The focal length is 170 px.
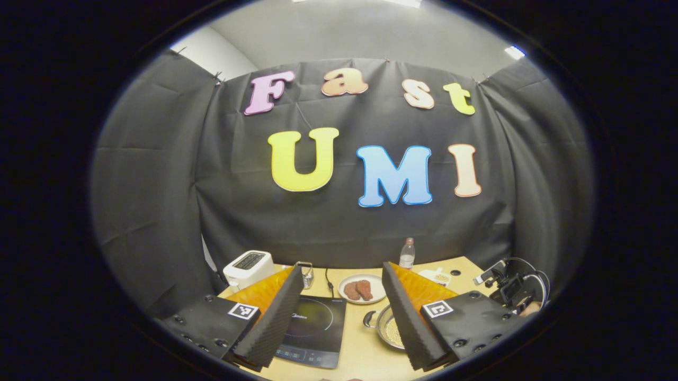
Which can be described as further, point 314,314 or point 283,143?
point 283,143

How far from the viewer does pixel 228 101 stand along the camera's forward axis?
2.345 ft

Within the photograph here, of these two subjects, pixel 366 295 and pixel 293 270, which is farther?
pixel 366 295

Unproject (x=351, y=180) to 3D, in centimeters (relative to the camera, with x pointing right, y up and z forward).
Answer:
(5.6, 6.1, 73.2)

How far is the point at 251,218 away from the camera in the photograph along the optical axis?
762mm

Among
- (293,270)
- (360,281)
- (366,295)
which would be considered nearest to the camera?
(293,270)

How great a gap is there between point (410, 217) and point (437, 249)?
27.9cm

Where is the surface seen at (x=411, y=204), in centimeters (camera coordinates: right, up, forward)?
(33.2, -5.9, 72.1)

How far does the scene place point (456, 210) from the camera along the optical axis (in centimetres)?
71.0

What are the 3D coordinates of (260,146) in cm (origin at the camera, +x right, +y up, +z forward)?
(-37.7, 25.8, 73.4)

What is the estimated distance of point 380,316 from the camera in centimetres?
35.9

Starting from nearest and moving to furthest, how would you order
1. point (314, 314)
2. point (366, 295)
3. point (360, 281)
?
point (314, 314), point (366, 295), point (360, 281)

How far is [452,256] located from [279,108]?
130.2cm

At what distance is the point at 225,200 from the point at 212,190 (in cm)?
10.8

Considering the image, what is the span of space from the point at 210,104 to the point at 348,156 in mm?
957

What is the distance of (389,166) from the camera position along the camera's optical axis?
0.714m

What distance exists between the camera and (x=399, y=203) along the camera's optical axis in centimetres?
72.5

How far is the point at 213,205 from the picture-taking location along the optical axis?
74.6cm

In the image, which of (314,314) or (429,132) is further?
(429,132)

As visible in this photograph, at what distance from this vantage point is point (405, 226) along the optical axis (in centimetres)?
73.8

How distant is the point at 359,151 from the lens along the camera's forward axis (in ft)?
2.345

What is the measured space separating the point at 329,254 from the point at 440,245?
585mm

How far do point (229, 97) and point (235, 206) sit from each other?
76.0 centimetres
